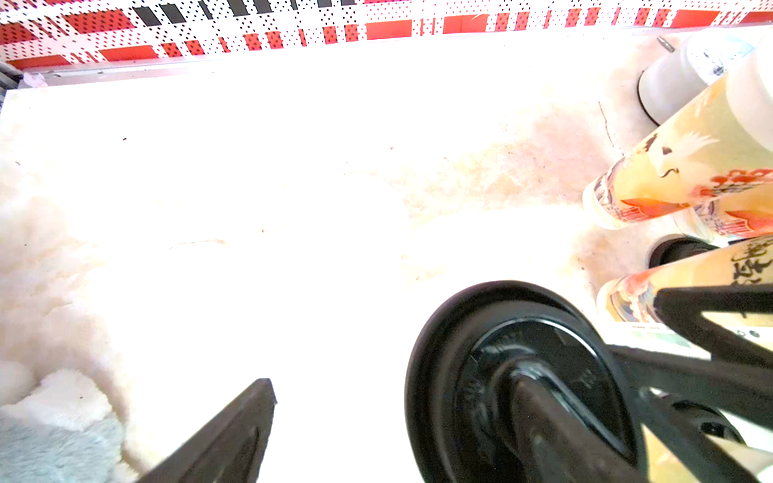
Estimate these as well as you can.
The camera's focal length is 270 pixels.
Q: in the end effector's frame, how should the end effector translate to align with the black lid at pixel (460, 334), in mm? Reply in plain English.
The sideways and vertical offset from the gripper's axis to the black lid at pixel (460, 334) is 25 millimeters to the right and 14 millimeters up.
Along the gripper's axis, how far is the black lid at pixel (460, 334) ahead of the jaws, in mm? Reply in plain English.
Depth-wise, along the approach, the black lid at pixel (460, 334) lies in front of the fingers by 12 millimeters.
